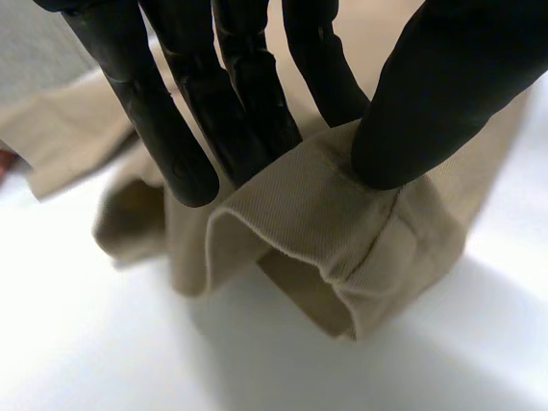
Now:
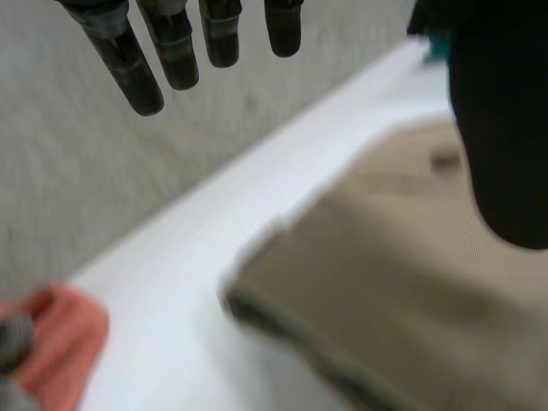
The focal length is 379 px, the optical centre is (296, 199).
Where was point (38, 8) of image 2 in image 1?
out of view
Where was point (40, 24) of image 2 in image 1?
out of view
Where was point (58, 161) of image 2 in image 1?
out of view
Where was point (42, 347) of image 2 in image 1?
out of view
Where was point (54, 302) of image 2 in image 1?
out of view
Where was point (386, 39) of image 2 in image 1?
out of view
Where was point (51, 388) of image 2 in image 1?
out of view
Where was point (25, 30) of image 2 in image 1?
out of view
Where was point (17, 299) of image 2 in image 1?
out of view
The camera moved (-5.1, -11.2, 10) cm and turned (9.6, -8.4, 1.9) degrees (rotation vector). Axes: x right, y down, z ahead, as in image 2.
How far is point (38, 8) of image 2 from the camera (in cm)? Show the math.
Match in image 1: out of view, so can't triangulate
Depth: about 50.6 cm
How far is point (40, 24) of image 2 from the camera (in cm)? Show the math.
Match in image 1: out of view, so can't triangulate
Depth: about 50.9 cm
